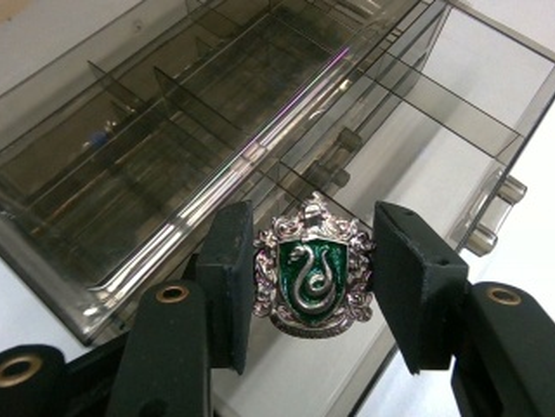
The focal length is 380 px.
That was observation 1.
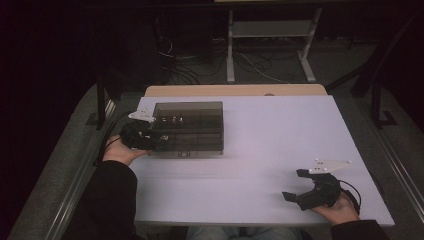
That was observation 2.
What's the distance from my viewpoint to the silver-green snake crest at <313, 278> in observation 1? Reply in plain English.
The camera is 3.4in from the silver-green snake crest at <313, 278> in observation 1.
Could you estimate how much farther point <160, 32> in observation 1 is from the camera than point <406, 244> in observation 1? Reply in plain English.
Depth difference is 5.8in.
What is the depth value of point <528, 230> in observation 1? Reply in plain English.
About 9.0in from the camera.
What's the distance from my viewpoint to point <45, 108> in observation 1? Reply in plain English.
The depth is 7.6in.
